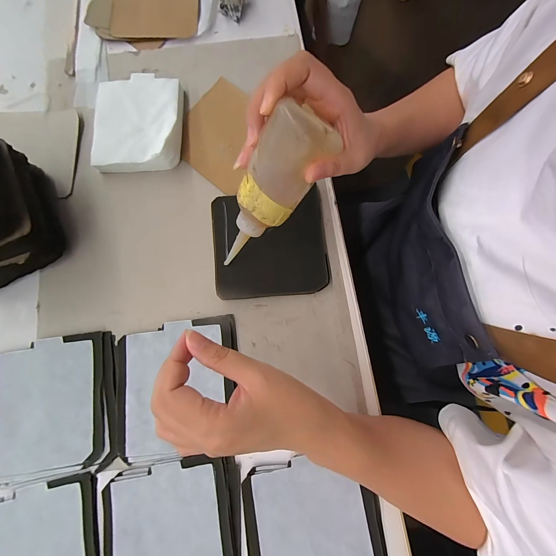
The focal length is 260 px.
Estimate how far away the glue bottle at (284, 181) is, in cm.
24.4
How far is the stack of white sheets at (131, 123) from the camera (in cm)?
34.7
